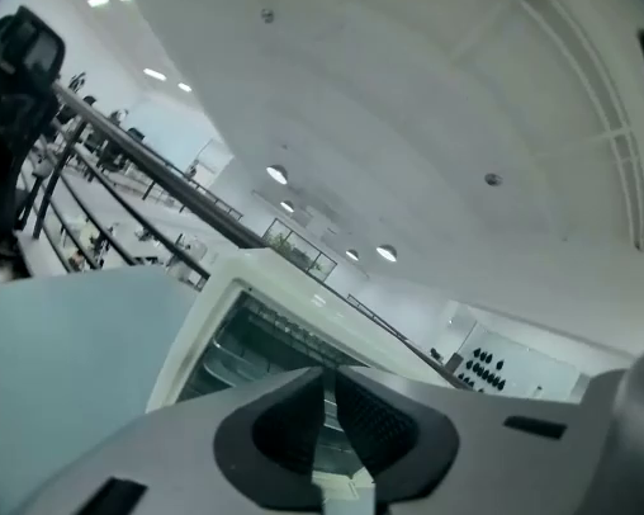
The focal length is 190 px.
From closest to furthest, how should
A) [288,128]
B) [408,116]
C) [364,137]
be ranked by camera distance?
[408,116] → [364,137] → [288,128]

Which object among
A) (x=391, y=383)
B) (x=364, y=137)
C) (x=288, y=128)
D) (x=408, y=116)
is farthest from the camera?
(x=288, y=128)

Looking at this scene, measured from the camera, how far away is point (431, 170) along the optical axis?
2.737 meters

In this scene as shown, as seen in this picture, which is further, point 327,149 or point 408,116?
point 327,149

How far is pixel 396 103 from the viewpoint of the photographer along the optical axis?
2.159 m

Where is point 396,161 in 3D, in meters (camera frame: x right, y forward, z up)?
(1.278, 3.055, 1.693)

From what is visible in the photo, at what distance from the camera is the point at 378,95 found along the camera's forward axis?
2204mm

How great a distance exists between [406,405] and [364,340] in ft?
0.414

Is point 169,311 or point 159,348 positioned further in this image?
point 169,311

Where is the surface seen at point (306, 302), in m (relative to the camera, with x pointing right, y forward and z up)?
(-0.014, 0.165, -0.040)

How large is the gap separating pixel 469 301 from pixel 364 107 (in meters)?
3.561

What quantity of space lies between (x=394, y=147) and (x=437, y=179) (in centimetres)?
88.6

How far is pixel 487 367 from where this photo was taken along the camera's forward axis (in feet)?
9.343

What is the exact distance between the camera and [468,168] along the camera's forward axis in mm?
2248

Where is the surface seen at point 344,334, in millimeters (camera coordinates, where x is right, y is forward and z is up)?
(21, 171, -73)

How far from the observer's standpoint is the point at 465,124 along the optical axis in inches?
70.70

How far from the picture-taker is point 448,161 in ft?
7.891

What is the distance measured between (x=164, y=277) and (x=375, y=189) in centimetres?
414.7

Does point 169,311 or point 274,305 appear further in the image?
point 169,311

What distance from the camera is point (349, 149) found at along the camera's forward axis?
135.16 inches

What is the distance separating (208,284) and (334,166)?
4.489m

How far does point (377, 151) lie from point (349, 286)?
4482 mm

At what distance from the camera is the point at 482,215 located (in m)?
2.662
